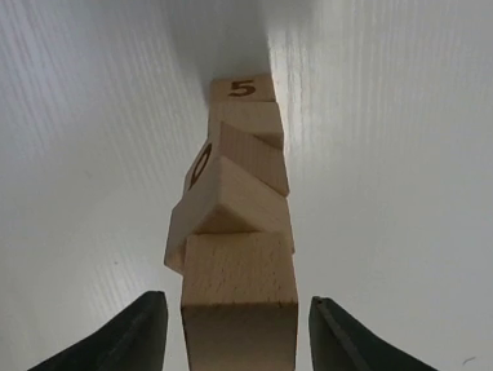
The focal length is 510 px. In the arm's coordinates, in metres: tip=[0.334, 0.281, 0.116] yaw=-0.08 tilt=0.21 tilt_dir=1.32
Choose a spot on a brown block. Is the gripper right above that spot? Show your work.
Brown block: pixel (226, 201)
Going straight down, the gripper lands at: (233, 306)
Gap right in the picture ≈ -0.001 m
Gap up in the picture ≈ 0.025 m
Picture right, in the arm's axes = (cos(yaw), sin(yaw)) = (cos(-0.08), sin(-0.08)) = (0.997, -0.080)
Picture up, in the arm's axes = (-sin(yaw), cos(yaw)) = (0.080, 0.997)
Move = gap right * picture right + gap up * picture up = -0.001 * (0.997, -0.080) + 0.025 * (0.080, 0.997) = (0.001, 0.025) m
New position = tip + move = (0.334, 0.281) + (0.001, 0.025) = (0.335, 0.306) m
Length of the move = sqrt(0.001^2 + 0.025^2) = 0.025 m
Lined up (within 0.02 m)? 0.025 >= 0.02, so no
